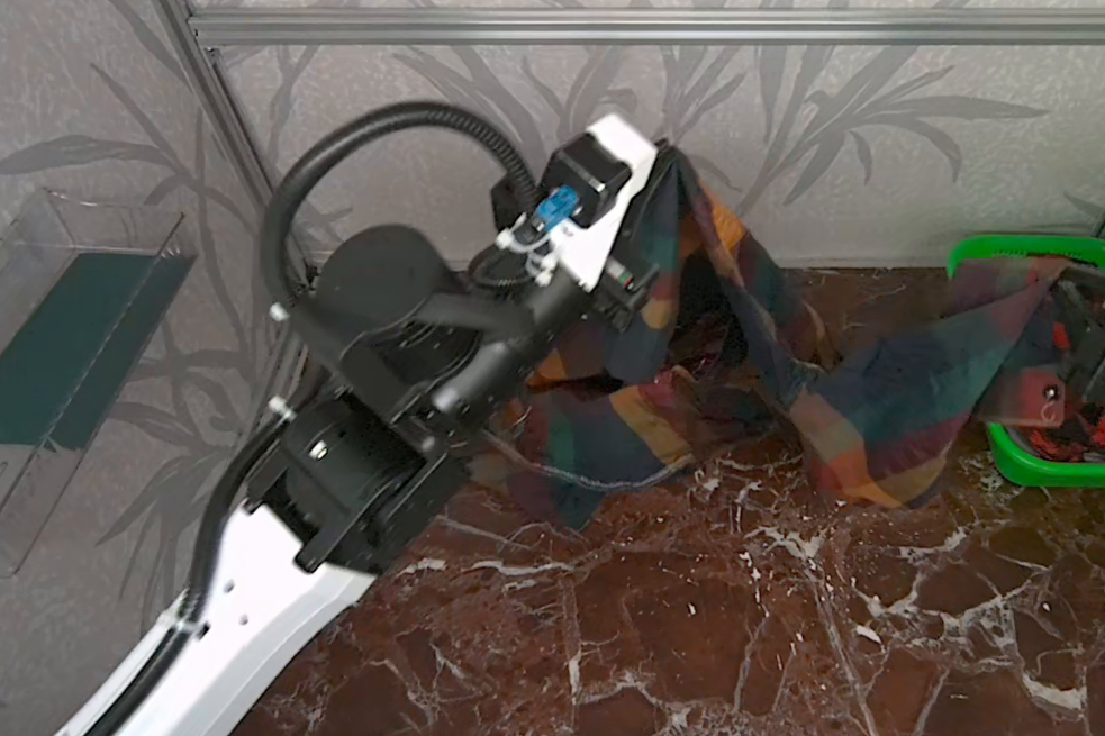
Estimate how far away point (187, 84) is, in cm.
99.7
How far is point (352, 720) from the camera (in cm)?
84.4
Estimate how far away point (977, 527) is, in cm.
97.9
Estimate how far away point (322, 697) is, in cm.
85.5
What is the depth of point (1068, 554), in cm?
95.8
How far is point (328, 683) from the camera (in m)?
0.865
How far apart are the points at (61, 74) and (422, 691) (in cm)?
70.4
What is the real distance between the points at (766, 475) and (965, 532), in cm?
24.1
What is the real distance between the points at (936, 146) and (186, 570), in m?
1.104
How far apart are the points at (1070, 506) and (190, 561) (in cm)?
106.5
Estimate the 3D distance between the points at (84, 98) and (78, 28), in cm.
6.6
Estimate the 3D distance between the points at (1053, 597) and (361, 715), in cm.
75.7
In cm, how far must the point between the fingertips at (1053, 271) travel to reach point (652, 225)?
28.2
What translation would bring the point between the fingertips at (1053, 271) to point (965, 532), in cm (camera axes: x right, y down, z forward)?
8.4, 27.4, 39.9
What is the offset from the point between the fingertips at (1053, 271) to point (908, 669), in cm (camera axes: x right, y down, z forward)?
-1.3, 39.5, 29.6
